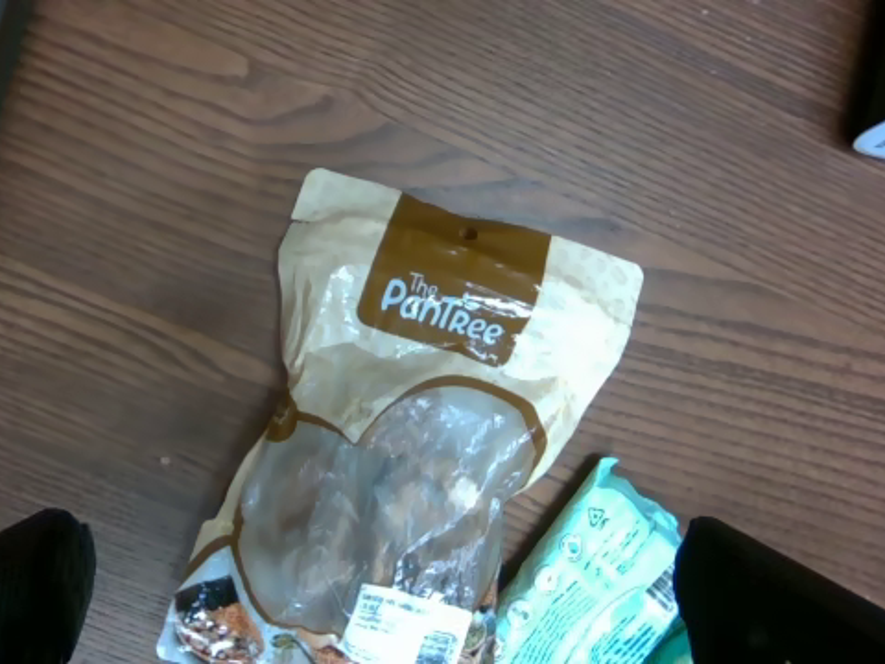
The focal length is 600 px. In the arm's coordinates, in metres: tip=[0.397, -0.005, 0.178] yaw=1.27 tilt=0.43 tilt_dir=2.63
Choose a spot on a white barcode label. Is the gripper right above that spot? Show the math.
White barcode label: at (404, 629)
Going straight down, the gripper lands at: (338, 403)
Error right in the picture ≈ 0.027 m
Error up in the picture ≈ -0.095 m
Picture right, in the arm's axes = (cos(yaw), sin(yaw)) = (cos(1.27), sin(1.27)) = (0.296, 0.955)
Picture up, in the arm's axes = (-sin(yaw), cos(yaw)) = (-0.955, 0.296)
Move = error right * picture right + error up * picture up = 0.027 * (0.296, 0.955) + (-0.095) * (-0.955, 0.296) = (0.099, -0.002) m
Target = tip + move = (0.397, -0.005) + (0.099, -0.002) = (0.496, -0.007) m
Length of the move = sqrt(0.099^2 + (-0.002)^2) = 0.099 m
Lined up (within 0.02 m)? 0.099 >= 0.02, so no
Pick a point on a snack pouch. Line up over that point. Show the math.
Snack pouch: at (458, 316)
Going straight down, the gripper lands at: (338, 403)
Error right in the picture ≈ 0.050 m
Error up in the picture ≈ 0.035 m
Picture right, in the arm's axes = (cos(yaw), sin(yaw)) = (cos(1.27), sin(1.27)) = (0.296, 0.955)
Picture up, in the arm's axes = (-sin(yaw), cos(yaw)) = (-0.955, 0.296)
Move = error right * picture right + error up * picture up = 0.050 * (0.296, 0.955) + 0.035 * (-0.955, 0.296) = (-0.019, 0.058) m
Target = tip + move = (0.397, -0.005) + (-0.019, 0.058) = (0.378, 0.053) m
Length of the move = sqrt((-0.019)^2 + 0.058^2) = 0.061 m
Lined up before the move (within 0.02 m)? 0.061 >= 0.02, so no
